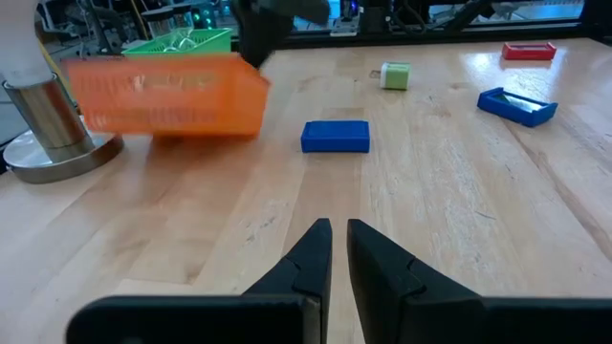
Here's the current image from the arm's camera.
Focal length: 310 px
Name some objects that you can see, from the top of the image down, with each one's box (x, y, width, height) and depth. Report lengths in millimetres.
green plastic basket: [122, 29, 110, 27]; 480 mm
red plastic box: [502, 42, 55, 18]; 437 mm
green and white block: [380, 62, 30, 28]; 384 mm
blue rectangular block: [477, 87, 81, 40]; 290 mm
blue rectangular block: [301, 120, 69, 33]; 280 mm

